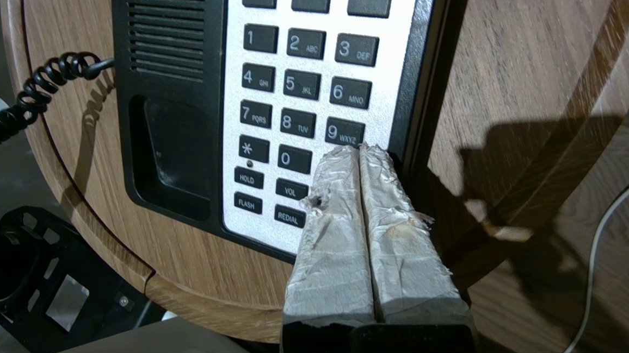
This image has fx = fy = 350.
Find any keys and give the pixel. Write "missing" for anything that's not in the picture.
x=297, y=84
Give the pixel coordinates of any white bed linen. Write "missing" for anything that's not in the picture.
missing
